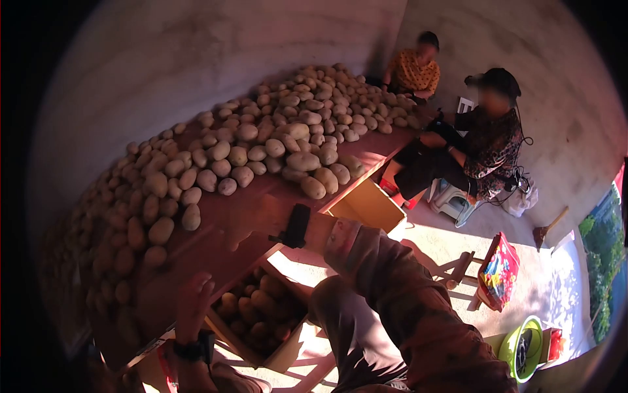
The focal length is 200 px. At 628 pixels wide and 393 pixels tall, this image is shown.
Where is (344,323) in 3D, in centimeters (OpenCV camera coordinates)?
(2.5, 23.0, 33.7)

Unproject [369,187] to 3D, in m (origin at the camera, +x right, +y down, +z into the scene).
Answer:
(0.171, -0.068, 0.902)

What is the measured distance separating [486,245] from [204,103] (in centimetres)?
187.9

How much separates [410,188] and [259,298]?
819 millimetres

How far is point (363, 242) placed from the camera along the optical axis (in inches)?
9.88

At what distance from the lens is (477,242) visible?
3.652ft

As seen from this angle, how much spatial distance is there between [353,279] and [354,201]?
71.8cm

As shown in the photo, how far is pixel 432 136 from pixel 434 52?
928 mm

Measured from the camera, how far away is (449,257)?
3.316ft

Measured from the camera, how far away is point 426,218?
1.143 metres

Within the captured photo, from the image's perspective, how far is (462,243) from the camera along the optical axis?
1.083 meters

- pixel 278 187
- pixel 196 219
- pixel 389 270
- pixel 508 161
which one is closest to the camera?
pixel 389 270

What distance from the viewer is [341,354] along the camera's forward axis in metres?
0.330

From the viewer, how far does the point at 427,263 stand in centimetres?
97.0

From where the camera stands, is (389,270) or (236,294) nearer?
(389,270)

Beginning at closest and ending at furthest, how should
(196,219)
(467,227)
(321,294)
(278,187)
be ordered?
(321,294), (196,219), (278,187), (467,227)

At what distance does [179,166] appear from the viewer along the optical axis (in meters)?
0.438

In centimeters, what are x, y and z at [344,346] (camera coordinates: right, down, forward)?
(2.6, 28.7, 32.8)

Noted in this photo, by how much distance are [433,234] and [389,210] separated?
458mm

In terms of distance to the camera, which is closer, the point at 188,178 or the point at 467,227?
the point at 188,178

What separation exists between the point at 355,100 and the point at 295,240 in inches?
36.50

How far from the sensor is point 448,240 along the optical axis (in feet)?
3.552

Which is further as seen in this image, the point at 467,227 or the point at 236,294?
the point at 467,227
